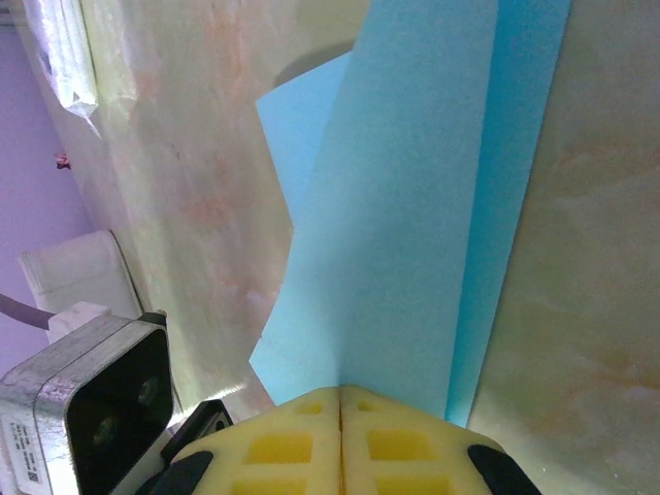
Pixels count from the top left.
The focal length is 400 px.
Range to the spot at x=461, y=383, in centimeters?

9.1 cm

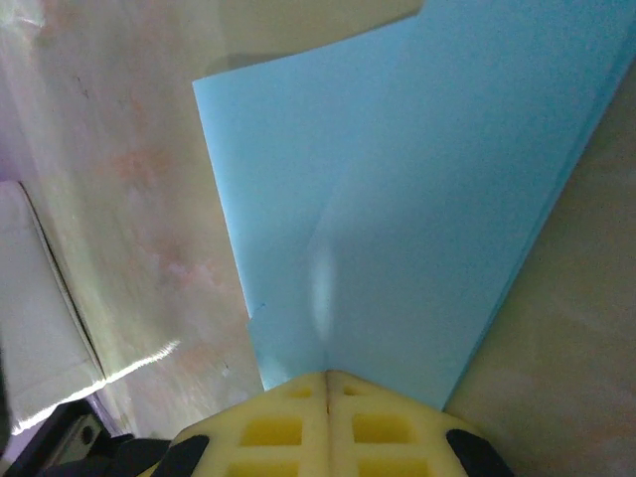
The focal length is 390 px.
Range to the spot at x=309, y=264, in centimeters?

8.6 cm

